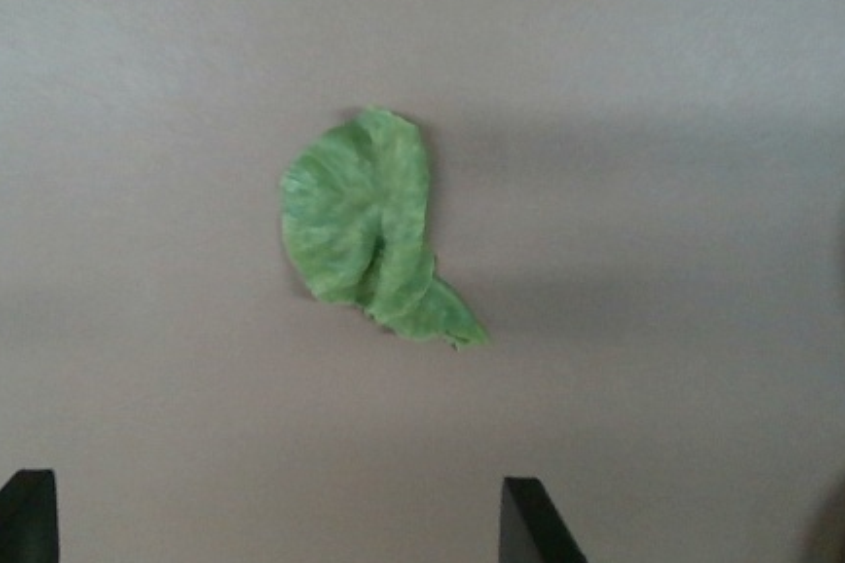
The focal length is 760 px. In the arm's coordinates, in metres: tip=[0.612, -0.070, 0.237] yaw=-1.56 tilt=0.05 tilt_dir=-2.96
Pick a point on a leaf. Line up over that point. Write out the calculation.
Leaf: pixel (357, 186)
Going straight down, the gripper lands at: (303, 284)
Offset right in the picture ≈ 0.030 m
Offset up in the picture ≈ 0.051 m
Picture right, in the arm's axes = (cos(yaw), sin(yaw)) = (cos(-1.56), sin(-1.56)) = (0.011, -1.000)
Picture up, in the arm's axes = (-sin(yaw), cos(yaw)) = (1.000, 0.011)
Move = offset right × picture right + offset up × picture up = 0.030 × (0.011, -1.000) + 0.051 × (1.000, 0.011) = (0.051, -0.029) m
Goal = tip + move = (0.612, -0.070) + (0.051, -0.029) = (0.663, -0.099) m
Distance to move = √(0.051² + (-0.029)²) = 0.059 m
Lined up to begin with (within 0.02 m)? 0.059 ≥ 0.02, so no
